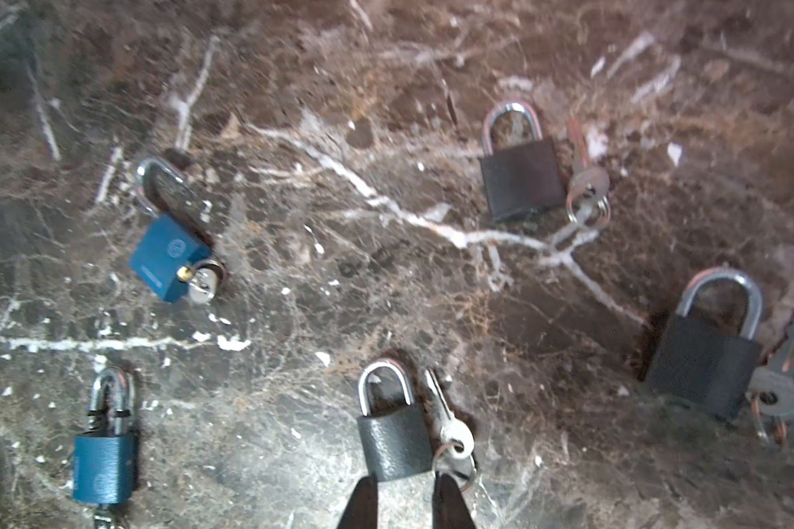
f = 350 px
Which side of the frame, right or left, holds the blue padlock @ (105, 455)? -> left
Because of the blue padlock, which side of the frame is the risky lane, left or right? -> left
